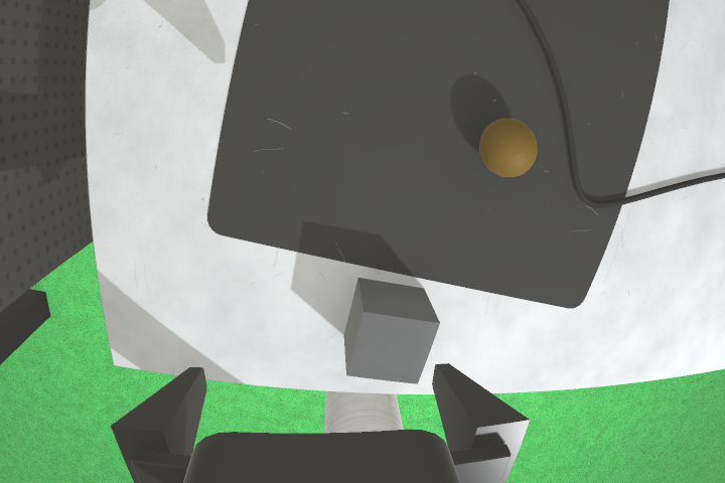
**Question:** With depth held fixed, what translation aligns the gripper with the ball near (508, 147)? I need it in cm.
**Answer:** 11.8 right; 8.9 up

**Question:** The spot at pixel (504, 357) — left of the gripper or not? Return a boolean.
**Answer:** False

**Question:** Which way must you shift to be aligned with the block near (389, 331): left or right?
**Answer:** right

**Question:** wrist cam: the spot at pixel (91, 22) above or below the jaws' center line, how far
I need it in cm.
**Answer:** 18.3 up

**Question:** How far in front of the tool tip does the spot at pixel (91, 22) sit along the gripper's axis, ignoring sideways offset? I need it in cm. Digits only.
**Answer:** 14.4

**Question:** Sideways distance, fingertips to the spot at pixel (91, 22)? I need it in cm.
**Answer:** 16.6 left

